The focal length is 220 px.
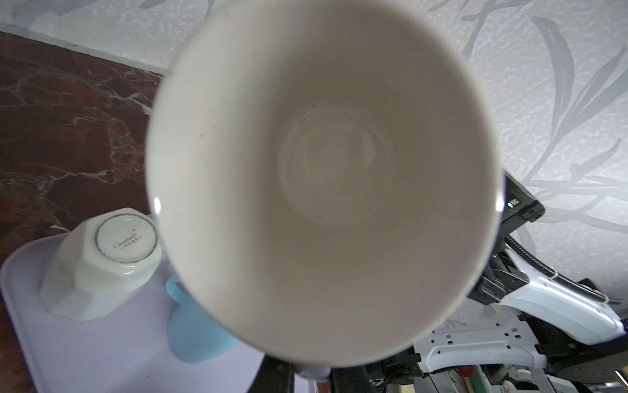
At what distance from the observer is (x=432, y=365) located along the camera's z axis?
414 mm

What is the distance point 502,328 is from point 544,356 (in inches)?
2.12

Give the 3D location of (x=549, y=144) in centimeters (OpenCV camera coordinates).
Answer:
(59.0, -11.9, 54.7)

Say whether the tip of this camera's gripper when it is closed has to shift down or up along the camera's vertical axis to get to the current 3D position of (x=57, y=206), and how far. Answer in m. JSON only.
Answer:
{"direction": "up", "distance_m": 0.039}

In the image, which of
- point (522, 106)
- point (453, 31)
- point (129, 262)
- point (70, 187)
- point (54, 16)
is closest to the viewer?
point (129, 262)

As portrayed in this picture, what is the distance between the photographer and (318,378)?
6.2 centimetres

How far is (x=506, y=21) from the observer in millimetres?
546

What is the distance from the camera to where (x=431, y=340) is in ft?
1.390

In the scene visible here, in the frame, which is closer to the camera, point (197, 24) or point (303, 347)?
point (303, 347)

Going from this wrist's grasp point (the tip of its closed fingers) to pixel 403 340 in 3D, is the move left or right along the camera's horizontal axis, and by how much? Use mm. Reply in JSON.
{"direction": "right", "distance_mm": 25}

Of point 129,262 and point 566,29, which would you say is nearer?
point 129,262

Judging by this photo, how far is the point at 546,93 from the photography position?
0.535 metres

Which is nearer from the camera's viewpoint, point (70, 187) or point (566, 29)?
point (70, 187)

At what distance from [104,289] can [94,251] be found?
0.033 m

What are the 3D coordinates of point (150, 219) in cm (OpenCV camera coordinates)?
(-16.5, 2.3, 22.5)

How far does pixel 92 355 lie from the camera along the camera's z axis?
228mm

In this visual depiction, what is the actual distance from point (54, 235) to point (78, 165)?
0.101 meters

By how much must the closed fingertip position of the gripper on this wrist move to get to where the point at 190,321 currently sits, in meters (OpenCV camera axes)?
(-0.146, 0.090, 0.171)

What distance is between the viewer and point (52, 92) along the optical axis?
31.2cm

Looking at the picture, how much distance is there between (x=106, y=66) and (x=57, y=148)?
19.2 cm

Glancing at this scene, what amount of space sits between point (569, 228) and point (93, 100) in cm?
104.4

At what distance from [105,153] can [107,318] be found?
21.7 centimetres

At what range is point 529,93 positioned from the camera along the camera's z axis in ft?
1.801

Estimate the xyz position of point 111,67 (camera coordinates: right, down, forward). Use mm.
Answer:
(-365, -218, 399)

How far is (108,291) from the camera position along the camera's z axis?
0.628ft

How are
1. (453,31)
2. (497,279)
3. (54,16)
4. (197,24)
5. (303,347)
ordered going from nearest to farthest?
(303,347) → (497,279) → (54,16) → (197,24) → (453,31)

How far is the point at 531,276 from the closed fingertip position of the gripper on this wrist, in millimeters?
327
